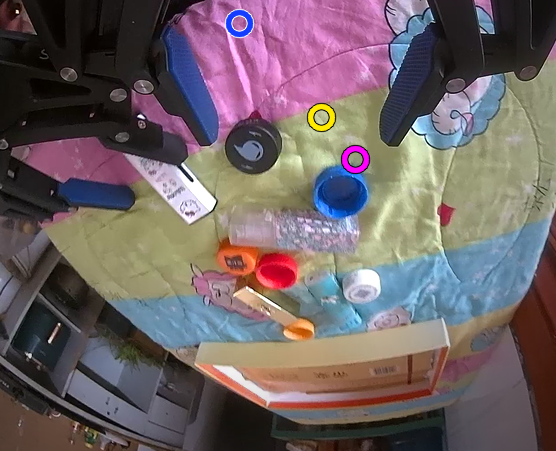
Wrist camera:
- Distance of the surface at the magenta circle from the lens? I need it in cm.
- 14.7 centimetres
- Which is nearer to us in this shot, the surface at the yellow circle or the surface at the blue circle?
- the surface at the blue circle
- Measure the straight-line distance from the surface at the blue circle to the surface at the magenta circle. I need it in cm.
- 9.6 centimetres
